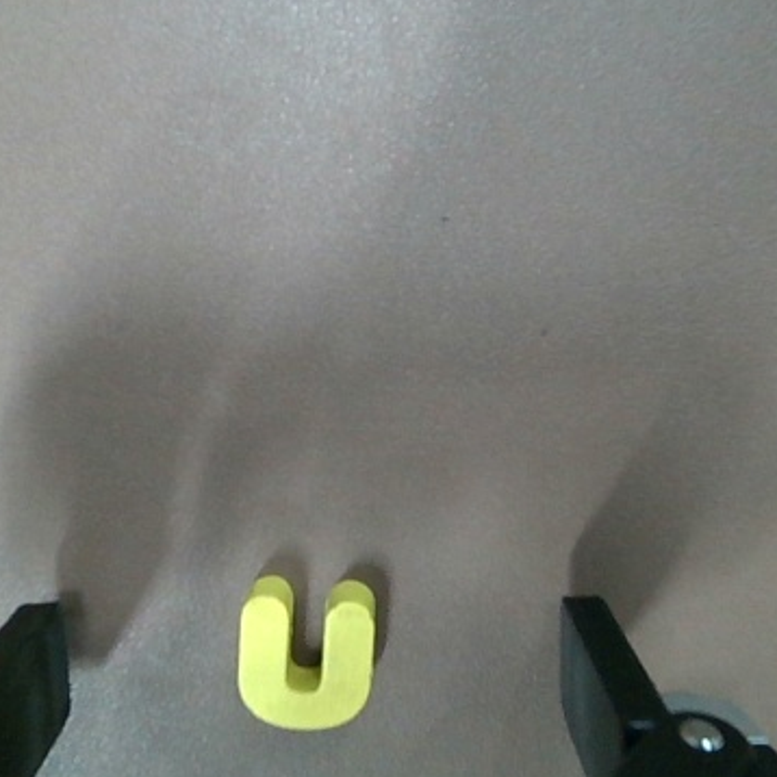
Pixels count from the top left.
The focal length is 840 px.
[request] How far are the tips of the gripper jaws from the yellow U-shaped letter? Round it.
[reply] 2 centimetres
